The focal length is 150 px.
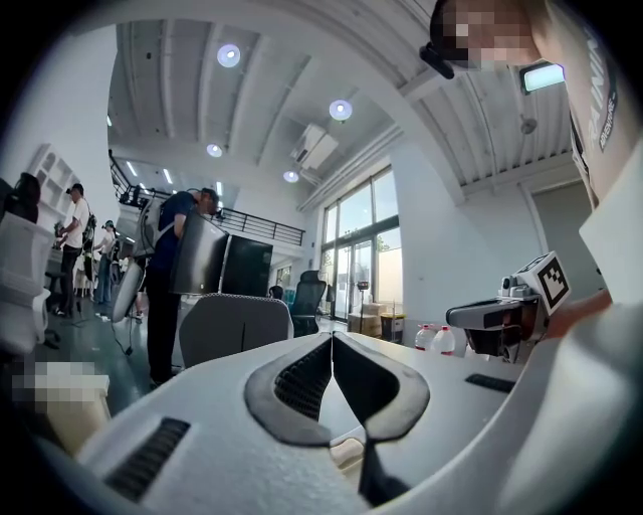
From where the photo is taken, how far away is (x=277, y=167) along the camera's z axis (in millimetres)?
5834

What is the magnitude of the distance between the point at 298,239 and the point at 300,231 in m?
0.382

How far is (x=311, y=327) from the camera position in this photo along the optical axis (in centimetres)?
147.7

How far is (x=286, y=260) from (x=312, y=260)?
86.21 inches

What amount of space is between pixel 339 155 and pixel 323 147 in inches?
38.81

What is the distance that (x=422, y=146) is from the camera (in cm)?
122.9

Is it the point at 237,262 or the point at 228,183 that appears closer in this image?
the point at 237,262

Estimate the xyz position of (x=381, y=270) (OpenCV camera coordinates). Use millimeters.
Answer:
(1295, 283, 3530)

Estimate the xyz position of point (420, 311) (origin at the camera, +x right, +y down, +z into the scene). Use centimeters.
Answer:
(160.9, 91.8, 231.8)

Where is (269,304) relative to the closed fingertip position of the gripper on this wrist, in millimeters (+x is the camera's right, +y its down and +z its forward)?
(-202, 102, 372)

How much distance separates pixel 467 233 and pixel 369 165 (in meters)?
3.301

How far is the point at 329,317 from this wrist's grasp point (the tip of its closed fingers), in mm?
4756

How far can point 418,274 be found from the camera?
2.499 meters

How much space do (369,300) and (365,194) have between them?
10.303ft

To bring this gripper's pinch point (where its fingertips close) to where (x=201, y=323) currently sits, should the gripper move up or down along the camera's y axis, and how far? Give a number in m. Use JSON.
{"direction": "down", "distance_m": 0.141}

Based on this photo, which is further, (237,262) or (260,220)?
(260,220)

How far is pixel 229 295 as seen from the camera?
0.411 metres

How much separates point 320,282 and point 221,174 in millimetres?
6474

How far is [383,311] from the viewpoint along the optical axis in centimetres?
291.2

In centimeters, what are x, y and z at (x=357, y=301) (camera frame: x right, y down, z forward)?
(79.3, 114.4, 392.2)

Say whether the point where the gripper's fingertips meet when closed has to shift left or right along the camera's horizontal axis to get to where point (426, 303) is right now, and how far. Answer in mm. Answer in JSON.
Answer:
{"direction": "right", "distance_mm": 1679}

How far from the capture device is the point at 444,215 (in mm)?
2234

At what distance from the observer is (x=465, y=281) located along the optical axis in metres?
1.835

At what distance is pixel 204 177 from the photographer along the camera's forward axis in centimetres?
471.7

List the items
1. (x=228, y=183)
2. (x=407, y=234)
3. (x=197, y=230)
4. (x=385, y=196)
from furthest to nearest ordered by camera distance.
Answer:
(x=228, y=183) → (x=385, y=196) → (x=407, y=234) → (x=197, y=230)

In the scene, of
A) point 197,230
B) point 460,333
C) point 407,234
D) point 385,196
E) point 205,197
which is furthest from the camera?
point 385,196

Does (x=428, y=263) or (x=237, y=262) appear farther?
(x=428, y=263)
